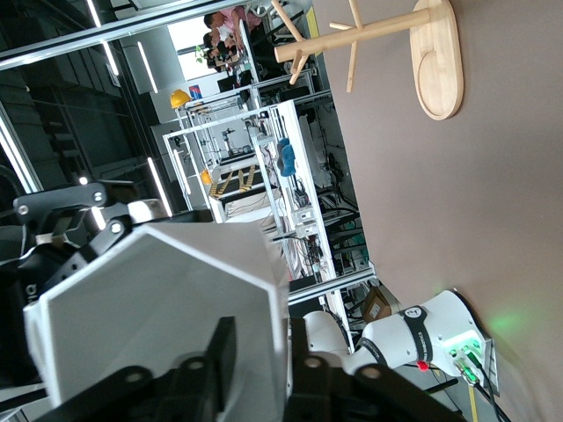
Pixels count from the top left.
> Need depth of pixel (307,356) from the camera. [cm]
12.2
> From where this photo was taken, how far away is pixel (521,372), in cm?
67.6
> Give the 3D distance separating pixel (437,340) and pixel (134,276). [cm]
80.7
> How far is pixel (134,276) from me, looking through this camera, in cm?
15.5
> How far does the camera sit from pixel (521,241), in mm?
566
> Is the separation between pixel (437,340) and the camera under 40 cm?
no
